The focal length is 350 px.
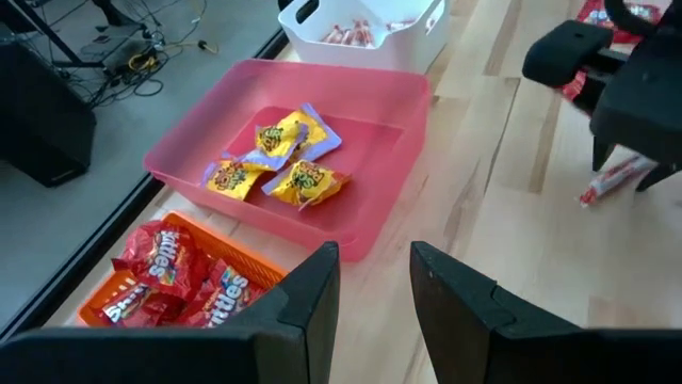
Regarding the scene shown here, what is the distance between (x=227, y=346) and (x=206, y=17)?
3576 millimetres

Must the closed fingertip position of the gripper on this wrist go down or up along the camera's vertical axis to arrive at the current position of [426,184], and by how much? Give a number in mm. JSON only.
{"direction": "up", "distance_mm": 30}

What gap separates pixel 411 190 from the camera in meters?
0.333

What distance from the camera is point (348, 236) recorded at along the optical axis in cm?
25.4

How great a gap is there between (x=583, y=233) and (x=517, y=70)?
214 millimetres

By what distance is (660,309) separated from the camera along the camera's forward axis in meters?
0.227

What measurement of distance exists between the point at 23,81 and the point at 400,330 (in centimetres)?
254.7

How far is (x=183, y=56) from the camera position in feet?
8.810

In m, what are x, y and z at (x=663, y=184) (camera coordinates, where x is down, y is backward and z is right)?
(-0.009, -0.275, 0.257)

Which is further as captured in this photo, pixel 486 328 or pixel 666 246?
pixel 666 246

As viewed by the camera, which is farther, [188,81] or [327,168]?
[188,81]

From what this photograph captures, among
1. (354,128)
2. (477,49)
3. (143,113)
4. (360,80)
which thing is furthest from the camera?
(143,113)

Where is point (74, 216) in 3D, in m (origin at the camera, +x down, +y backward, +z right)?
(0.112, -1.852, -1.464)

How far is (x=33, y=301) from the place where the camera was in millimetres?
345

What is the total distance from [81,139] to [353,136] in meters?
2.418

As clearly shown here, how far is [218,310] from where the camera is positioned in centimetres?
26.0

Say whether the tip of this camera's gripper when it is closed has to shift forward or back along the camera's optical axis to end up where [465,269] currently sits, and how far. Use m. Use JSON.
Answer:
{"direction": "back", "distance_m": 0.026}

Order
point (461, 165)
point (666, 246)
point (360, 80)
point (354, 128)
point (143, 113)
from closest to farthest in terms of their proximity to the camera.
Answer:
point (666, 246) < point (461, 165) < point (360, 80) < point (354, 128) < point (143, 113)

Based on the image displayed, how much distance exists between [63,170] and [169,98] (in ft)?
2.519

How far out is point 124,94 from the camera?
8.396ft

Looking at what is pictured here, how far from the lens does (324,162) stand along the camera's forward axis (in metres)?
0.382

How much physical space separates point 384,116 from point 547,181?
0.176m

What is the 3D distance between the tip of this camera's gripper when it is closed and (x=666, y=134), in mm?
167

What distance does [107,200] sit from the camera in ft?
6.111

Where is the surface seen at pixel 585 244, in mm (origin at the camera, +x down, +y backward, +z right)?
(38, -263, 186)

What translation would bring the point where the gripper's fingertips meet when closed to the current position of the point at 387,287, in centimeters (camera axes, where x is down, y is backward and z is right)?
(5.6, -17.3, 2.5)

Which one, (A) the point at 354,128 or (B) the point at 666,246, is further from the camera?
(A) the point at 354,128
